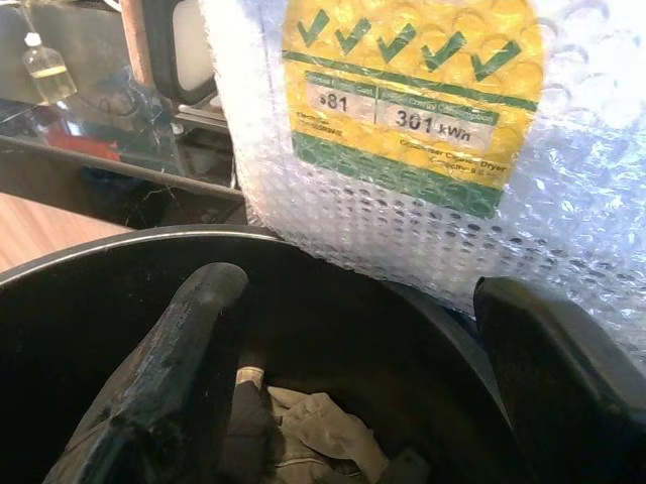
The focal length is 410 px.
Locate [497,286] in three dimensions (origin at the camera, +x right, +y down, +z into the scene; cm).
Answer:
(3.9, 1.1, 9.4)

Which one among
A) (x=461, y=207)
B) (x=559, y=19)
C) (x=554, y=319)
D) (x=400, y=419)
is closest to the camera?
(x=554, y=319)

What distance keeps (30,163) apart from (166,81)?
0.251 metres

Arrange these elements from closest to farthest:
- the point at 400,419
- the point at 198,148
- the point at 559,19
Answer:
1. the point at 559,19
2. the point at 400,419
3. the point at 198,148

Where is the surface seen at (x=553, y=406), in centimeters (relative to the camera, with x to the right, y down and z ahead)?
(3.8, 2.8, 6.8)

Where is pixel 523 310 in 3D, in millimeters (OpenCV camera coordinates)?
(38, 14, 79)

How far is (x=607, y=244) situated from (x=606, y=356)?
0.293ft

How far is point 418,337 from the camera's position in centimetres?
21.2

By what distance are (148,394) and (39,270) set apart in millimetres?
194

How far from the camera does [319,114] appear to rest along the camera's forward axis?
15.8 centimetres

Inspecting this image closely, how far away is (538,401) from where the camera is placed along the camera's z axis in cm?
7.3

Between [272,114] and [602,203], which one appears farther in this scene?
[272,114]

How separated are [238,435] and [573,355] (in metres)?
0.222

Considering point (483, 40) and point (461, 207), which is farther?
point (461, 207)

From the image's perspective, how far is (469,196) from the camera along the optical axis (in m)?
0.148

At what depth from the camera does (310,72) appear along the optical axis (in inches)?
5.72

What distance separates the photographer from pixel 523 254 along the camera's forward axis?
156mm

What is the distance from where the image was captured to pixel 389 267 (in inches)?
8.14

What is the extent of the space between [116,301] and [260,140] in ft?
0.454

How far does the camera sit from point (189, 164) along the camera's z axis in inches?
15.17

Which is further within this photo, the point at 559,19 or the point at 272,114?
the point at 272,114

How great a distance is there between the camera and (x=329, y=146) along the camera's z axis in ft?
0.547

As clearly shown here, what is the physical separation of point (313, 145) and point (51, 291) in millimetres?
163
